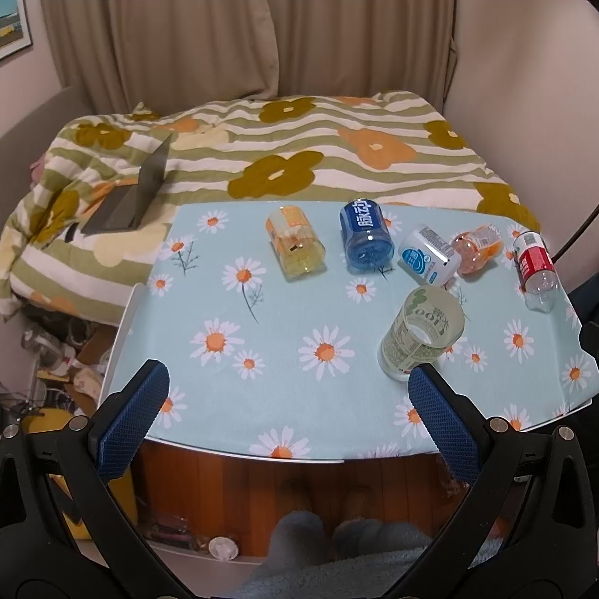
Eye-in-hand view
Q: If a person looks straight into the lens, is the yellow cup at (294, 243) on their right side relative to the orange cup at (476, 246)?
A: yes
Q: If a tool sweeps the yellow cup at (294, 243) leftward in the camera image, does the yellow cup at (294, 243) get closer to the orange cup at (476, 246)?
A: no
